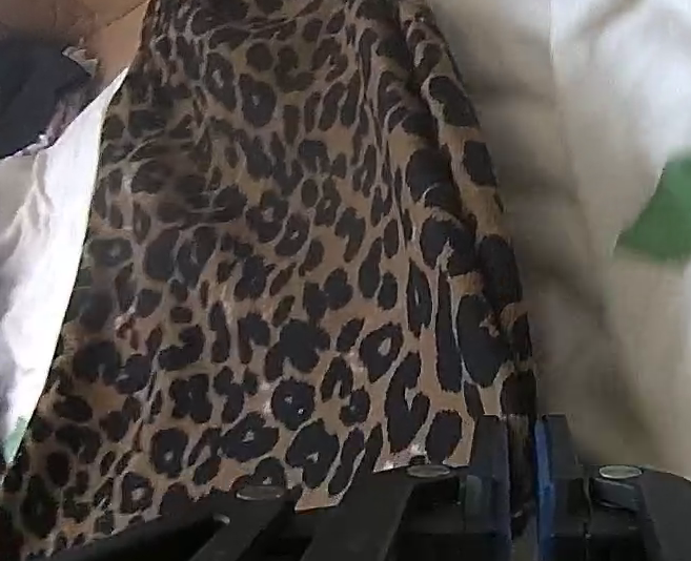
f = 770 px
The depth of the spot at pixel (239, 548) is 8.0 cm.
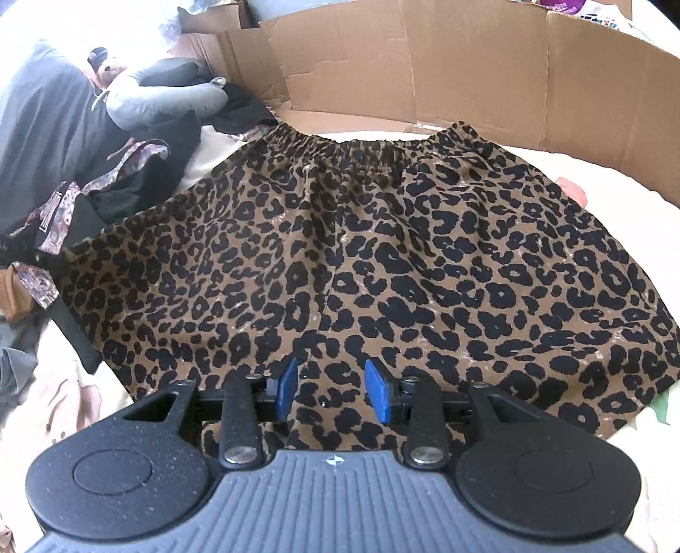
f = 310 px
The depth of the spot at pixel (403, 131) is 46.1 cm.
